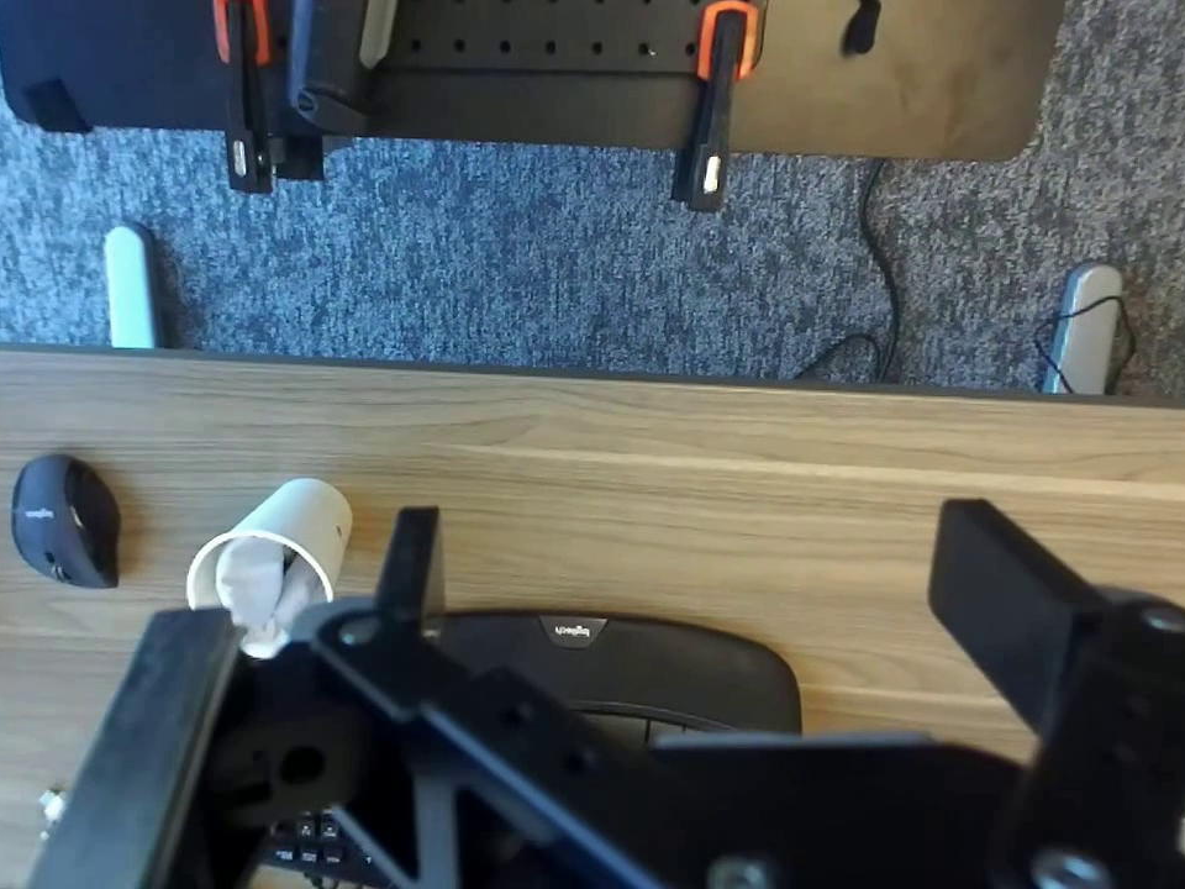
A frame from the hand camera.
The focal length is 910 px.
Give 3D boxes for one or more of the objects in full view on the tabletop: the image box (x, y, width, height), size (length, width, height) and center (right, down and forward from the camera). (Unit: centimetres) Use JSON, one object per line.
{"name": "black computer mouse", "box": [11, 454, 110, 135], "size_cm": [8.8, 6.5, 3.9], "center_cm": [-36.5, 5.2, 61.3]}

